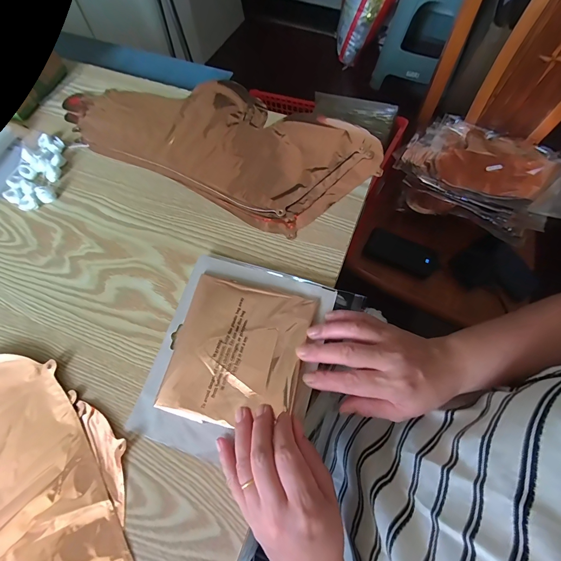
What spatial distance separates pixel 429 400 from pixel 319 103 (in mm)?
791

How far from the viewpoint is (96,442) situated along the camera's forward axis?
296 millimetres

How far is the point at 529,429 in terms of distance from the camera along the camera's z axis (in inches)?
8.05

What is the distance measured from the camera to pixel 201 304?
33.6 centimetres

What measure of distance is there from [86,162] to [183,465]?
0.422m

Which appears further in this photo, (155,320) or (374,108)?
(374,108)

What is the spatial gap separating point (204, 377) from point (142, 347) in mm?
81

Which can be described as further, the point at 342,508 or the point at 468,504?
the point at 342,508

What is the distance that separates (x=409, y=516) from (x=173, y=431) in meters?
0.217

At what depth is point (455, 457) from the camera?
9.62 inches

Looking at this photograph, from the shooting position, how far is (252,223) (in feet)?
1.287

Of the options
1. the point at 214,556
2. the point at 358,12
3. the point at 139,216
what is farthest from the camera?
the point at 358,12

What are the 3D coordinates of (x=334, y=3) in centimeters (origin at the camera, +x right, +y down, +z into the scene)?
(38.2, -194.4, 216.5)

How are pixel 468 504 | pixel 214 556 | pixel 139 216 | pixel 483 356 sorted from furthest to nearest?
pixel 139 216 → pixel 483 356 → pixel 214 556 → pixel 468 504

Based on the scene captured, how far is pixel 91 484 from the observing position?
0.283 m

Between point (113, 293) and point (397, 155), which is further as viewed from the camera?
point (397, 155)

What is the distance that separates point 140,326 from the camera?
343mm

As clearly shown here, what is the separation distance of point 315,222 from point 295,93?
191.5cm

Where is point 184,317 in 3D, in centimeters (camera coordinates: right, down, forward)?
(-10.4, 4.0, 33.6)

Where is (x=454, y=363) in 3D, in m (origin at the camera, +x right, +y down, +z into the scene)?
(0.162, 0.077, 0.287)

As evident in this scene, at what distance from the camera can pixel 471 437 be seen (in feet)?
0.787

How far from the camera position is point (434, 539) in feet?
0.715

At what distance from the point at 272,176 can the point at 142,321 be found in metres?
0.246
